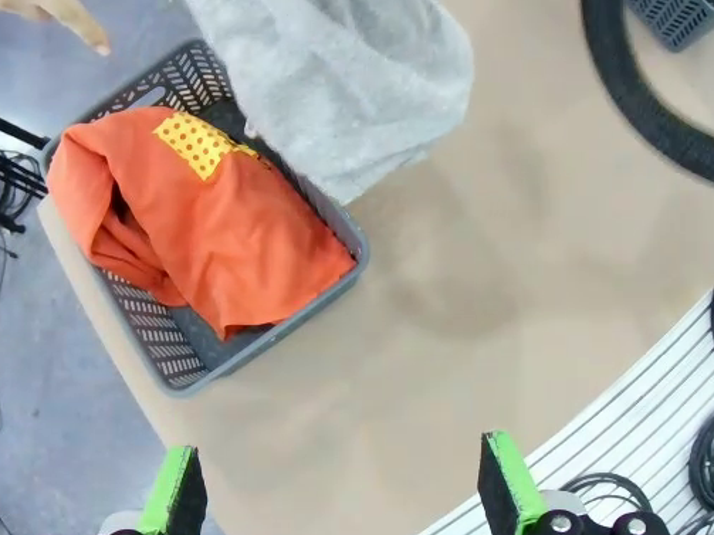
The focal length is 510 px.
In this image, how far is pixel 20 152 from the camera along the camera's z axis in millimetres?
1545

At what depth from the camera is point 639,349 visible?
53.5 centimetres

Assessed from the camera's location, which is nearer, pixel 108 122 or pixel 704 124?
pixel 108 122

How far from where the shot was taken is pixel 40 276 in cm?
147.0

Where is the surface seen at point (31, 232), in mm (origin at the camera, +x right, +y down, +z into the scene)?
(-1099, -131, 1498)

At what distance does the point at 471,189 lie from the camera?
0.57 m

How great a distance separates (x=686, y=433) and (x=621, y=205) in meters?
0.39

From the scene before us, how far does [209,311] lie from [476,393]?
296 mm

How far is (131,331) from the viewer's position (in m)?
0.43

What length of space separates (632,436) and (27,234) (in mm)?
1782

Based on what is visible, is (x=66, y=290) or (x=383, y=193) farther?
(x=66, y=290)

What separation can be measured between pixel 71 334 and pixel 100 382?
18.4 centimetres

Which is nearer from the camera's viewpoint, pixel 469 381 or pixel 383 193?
pixel 469 381

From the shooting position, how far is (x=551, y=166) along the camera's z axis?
1.877ft

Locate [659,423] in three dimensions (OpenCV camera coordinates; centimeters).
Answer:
(45.6, 22.8, 65.3)

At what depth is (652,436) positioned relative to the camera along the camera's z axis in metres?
0.65

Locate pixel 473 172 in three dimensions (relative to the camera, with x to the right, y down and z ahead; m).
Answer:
(0.134, -0.109, 0.573)

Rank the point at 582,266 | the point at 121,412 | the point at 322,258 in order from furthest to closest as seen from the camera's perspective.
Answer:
the point at 121,412
the point at 582,266
the point at 322,258

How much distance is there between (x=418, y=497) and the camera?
51.8 cm

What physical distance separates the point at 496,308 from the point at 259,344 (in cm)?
26.6

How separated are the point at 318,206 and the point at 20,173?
1106 mm

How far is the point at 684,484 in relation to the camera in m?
0.64

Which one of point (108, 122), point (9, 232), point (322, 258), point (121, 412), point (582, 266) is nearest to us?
point (108, 122)
